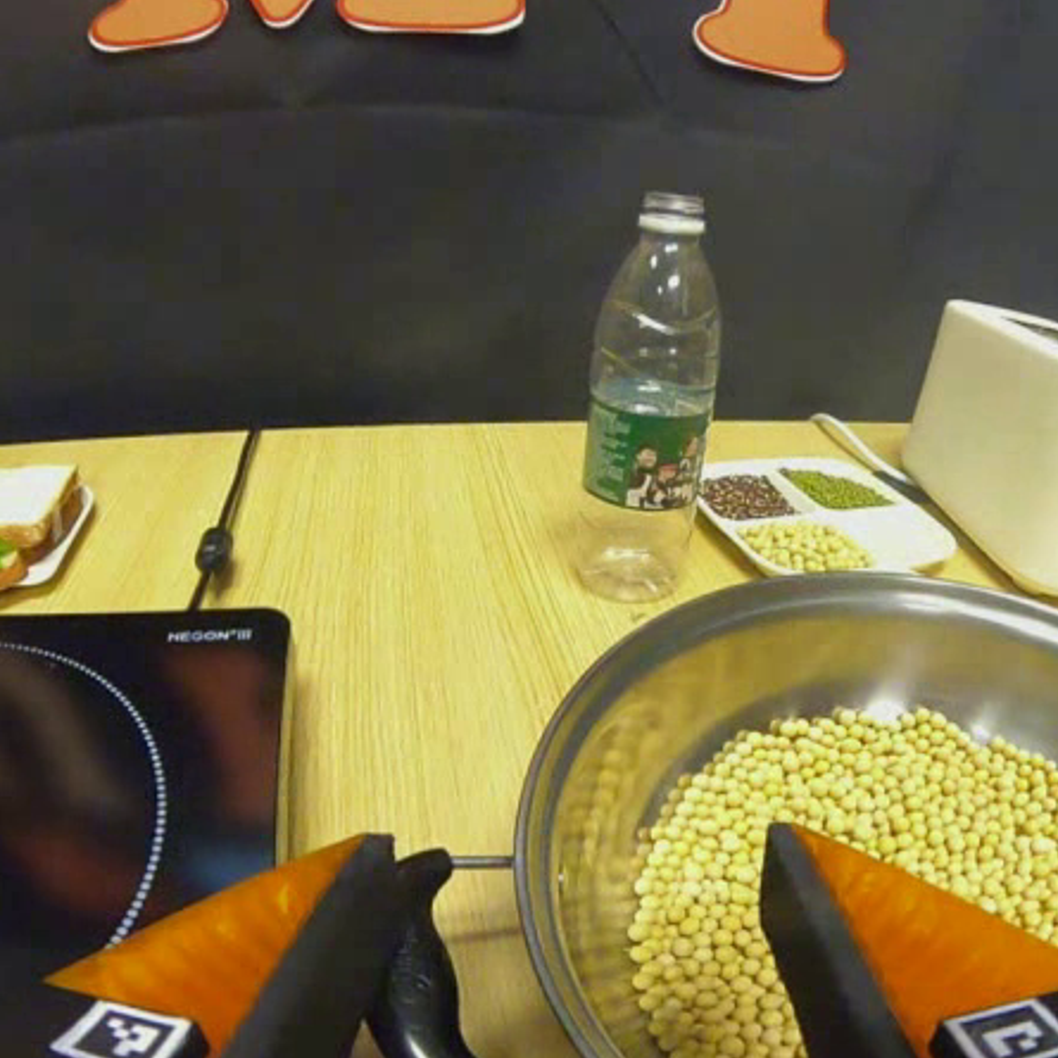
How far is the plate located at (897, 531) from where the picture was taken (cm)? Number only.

46.8

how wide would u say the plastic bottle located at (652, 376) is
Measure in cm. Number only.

5.9

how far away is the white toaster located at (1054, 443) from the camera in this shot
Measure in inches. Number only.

15.5

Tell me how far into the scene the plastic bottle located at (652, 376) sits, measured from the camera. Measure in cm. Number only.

35.4

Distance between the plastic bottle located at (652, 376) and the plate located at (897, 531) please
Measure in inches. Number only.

9.1

